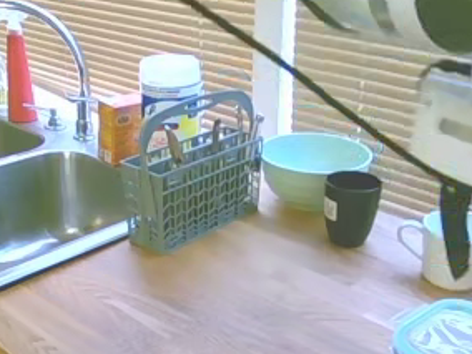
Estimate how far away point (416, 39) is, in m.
0.398
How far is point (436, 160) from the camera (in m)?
0.554
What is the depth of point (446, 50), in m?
0.395
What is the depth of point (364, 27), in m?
0.443
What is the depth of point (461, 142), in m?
0.526
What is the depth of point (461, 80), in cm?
52.2
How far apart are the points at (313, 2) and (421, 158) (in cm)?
17.6
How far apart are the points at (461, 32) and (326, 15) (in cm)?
12.8
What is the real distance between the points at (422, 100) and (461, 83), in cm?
3.3
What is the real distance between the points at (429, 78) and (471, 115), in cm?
5.9
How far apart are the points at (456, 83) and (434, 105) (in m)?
0.023
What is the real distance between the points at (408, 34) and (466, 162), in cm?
16.5
